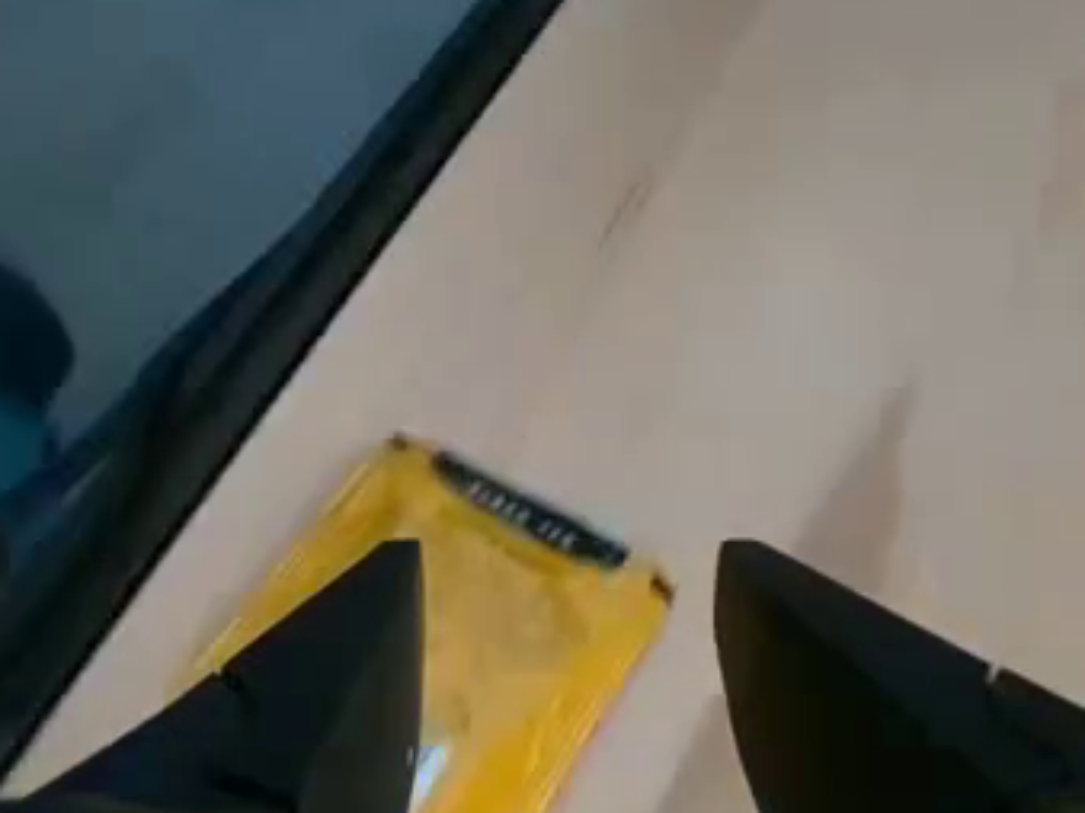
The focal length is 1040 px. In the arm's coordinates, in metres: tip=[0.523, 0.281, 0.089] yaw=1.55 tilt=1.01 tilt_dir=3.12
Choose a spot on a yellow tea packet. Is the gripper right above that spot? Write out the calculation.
Yellow tea packet: at (468, 664)
Where the gripper would land: (553, 800)
Offset right in the image ≈ -0.014 m
Offset up in the image ≈ 0.022 m
Image right, in the arm's axes = (cos(yaw), sin(yaw)) = (cos(1.55), sin(1.55)) = (0.021, 1.000)
Image up, in the arm's axes = (-sin(yaw), cos(yaw)) = (-1.000, 0.021)
Move = offset right × image right + offset up × image up = -0.014 × (0.021, 1.000) + 0.022 × (-1.000, 0.021) = (-0.022, -0.014) m
Goal = tip + move = (0.523, 0.281) + (-0.022, -0.014) = (0.501, 0.267) m
Distance to move = √((-0.022)² + (-0.014)²) = 0.026 m
Lined up (within 0.02 m)? 0.026 ≥ 0.02, so no
